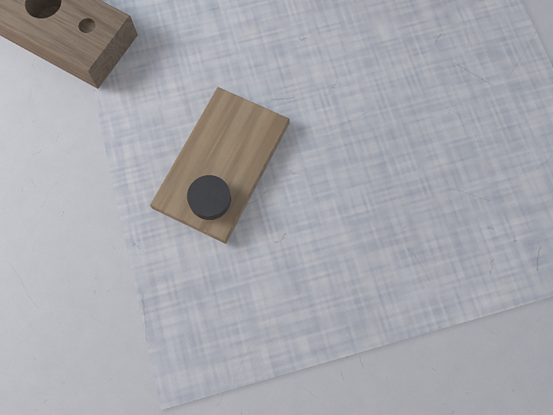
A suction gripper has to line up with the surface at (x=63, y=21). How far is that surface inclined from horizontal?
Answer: 0 deg.
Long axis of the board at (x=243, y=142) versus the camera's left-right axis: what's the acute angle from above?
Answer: 64 deg.
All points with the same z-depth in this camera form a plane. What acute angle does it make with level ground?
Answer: 17 deg.
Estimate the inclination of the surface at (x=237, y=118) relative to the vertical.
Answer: 90 deg.
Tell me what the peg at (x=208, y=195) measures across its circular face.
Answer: 1 in.
